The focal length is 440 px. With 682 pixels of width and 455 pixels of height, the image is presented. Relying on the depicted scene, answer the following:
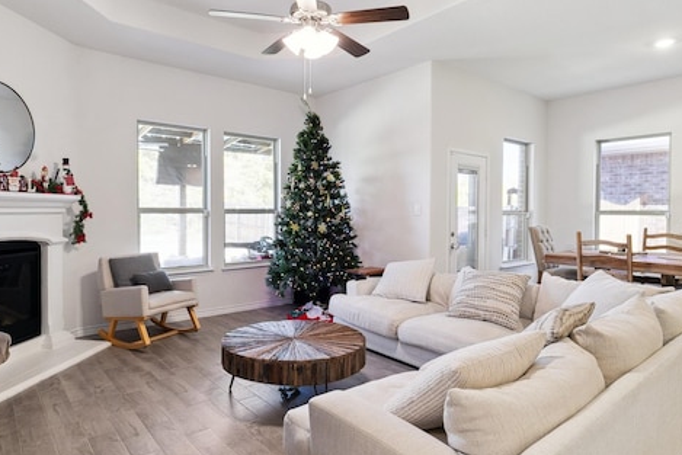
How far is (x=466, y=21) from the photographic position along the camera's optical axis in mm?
3810

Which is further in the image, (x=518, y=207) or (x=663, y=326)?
(x=518, y=207)

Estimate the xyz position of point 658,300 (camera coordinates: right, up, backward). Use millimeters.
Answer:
(1737, -395, -2492)

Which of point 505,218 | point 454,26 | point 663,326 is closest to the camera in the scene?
point 663,326

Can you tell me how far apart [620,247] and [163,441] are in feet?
16.1

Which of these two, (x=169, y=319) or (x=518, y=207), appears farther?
(x=518, y=207)

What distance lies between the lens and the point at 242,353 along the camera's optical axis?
2.73 metres

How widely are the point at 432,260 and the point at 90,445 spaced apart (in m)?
3.00

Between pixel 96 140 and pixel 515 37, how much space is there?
4325 millimetres

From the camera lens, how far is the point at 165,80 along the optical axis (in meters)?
4.98

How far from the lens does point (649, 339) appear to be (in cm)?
198

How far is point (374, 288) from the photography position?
4.44 meters

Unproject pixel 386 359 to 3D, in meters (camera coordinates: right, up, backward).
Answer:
(0.38, -1.12, -3.80)

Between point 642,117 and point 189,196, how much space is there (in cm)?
585

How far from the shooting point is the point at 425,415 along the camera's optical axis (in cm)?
156

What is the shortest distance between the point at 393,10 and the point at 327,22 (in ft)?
1.44

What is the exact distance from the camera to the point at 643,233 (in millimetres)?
5672

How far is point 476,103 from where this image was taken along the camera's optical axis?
547 cm

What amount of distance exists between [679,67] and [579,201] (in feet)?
6.59

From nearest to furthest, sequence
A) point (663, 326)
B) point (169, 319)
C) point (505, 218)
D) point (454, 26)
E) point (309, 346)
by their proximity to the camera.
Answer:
point (663, 326) → point (309, 346) → point (454, 26) → point (169, 319) → point (505, 218)

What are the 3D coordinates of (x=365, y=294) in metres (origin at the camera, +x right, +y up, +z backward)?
(0.24, -0.65, -4.35)

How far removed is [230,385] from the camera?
321 cm

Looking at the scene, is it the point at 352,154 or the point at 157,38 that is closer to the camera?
the point at 157,38
